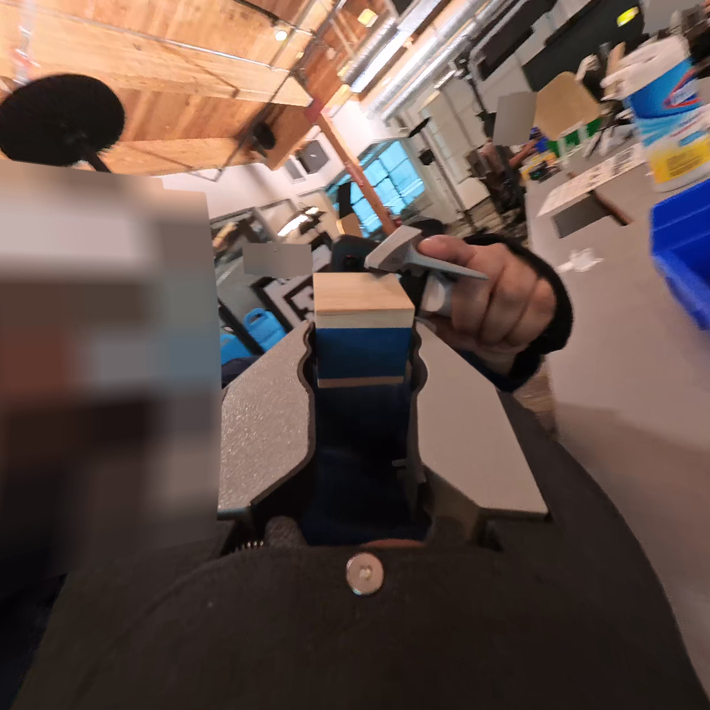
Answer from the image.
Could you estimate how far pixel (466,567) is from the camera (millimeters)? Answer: 50 mm.
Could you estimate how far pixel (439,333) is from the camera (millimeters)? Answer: 233 mm.
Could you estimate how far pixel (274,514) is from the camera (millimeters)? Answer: 67 mm.
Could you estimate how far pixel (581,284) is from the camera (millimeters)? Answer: 504 mm.
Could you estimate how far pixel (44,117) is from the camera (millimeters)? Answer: 1035 mm.
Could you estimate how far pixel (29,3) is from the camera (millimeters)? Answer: 1693 mm.
